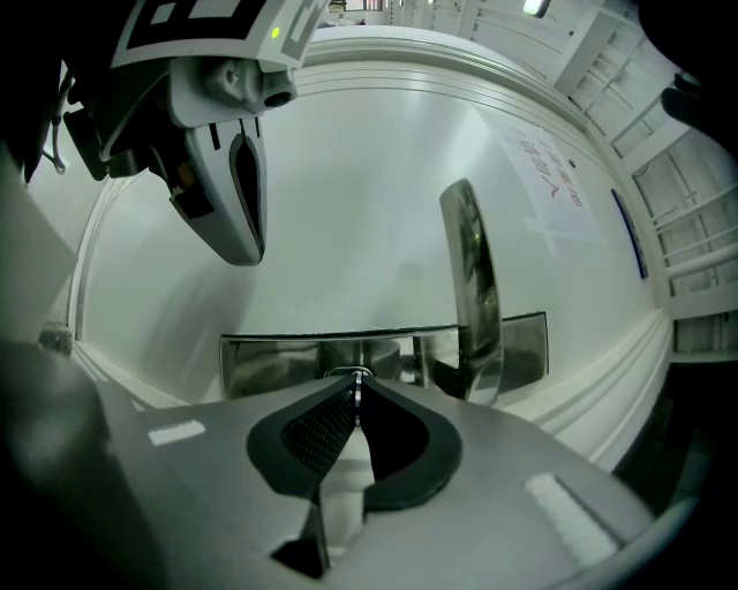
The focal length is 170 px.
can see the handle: True
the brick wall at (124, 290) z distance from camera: Not visible
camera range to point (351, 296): 0.144 metres
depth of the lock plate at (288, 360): 0.126 metres
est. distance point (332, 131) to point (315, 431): 0.308 metres
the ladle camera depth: No ladle visible
